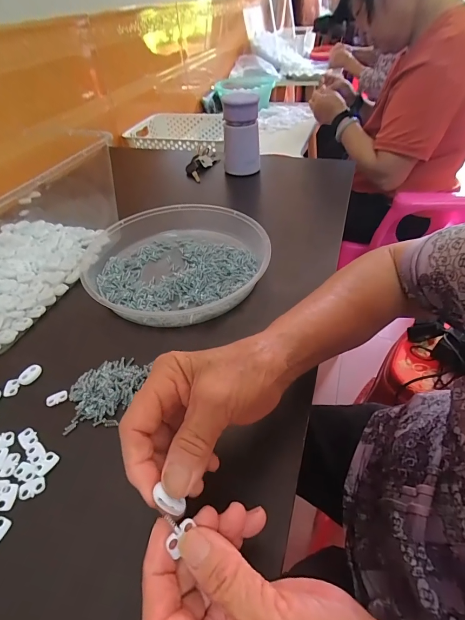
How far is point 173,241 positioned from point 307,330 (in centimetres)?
31.8

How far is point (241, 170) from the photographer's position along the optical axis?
0.670m

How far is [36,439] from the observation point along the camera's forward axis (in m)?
0.290

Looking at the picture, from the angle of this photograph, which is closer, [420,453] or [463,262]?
[463,262]

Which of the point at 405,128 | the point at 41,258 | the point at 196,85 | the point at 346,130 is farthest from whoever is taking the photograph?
the point at 196,85

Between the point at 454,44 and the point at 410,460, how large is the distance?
850mm

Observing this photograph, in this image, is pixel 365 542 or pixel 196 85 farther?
pixel 196 85

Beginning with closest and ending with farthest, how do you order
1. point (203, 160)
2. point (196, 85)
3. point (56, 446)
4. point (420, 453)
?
point (56, 446) → point (420, 453) → point (203, 160) → point (196, 85)

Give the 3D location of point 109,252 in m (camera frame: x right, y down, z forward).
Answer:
(-0.181, -0.085, 0.490)

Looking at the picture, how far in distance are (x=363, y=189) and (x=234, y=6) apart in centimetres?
147.4

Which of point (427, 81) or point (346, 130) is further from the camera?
point (346, 130)

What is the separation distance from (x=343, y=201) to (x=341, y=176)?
0.081 m

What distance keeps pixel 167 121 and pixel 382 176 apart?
2.213 feet

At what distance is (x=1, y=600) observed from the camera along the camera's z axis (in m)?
0.215

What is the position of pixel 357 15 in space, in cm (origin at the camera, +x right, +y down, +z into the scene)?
(35.0, -82.2, 93.2)

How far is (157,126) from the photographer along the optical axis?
3.482 feet

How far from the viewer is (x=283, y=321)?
0.824 ft

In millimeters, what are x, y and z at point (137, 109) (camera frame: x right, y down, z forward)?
(-402, -851, 1413)

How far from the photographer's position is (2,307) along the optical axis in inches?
15.91

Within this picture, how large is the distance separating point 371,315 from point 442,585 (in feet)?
0.695

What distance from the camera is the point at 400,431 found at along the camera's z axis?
1.234 feet

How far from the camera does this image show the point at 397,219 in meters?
0.879

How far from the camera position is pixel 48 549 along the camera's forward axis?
233 mm
